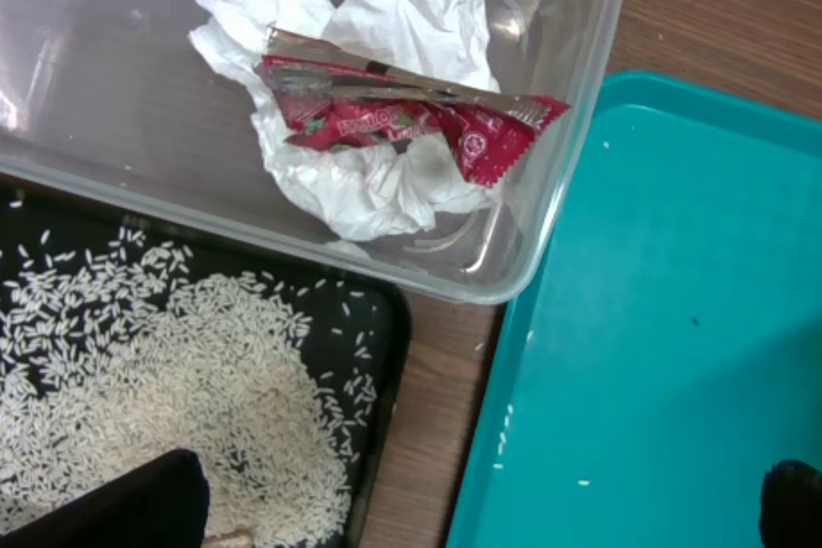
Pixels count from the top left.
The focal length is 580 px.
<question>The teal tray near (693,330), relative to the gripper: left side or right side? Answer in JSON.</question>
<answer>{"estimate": "right"}</answer>
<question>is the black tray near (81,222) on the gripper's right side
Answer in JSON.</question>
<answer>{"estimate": false}</answer>
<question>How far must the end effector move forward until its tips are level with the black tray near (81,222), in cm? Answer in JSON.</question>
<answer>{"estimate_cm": 20.5}</answer>
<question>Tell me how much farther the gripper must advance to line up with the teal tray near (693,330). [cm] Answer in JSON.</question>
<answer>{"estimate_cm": 21.3}</answer>
